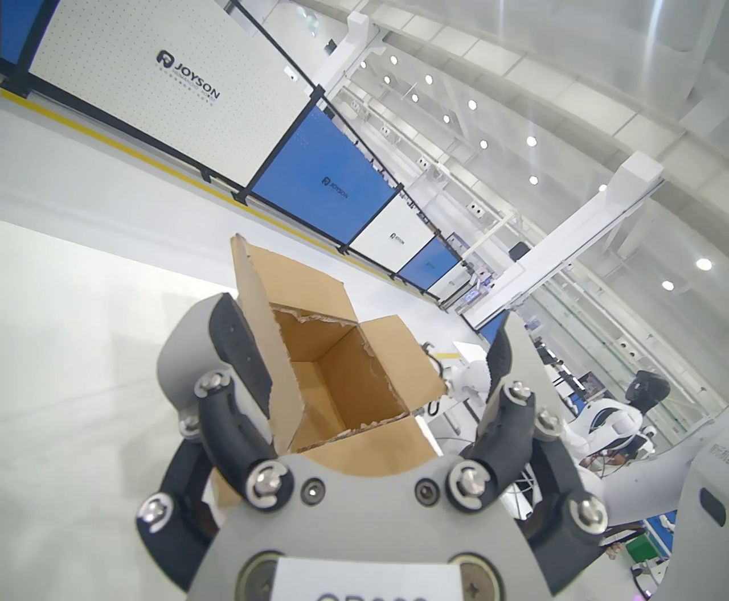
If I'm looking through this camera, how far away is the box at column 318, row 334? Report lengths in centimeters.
about 59.7 centimeters
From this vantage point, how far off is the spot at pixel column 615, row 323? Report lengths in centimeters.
about 561.9 centimeters
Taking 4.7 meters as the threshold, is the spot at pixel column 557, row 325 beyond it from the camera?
yes
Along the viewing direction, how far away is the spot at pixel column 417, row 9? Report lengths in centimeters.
about 470.0 centimeters
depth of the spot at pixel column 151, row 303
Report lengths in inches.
about 18.2 inches
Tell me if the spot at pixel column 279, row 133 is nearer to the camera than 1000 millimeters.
no
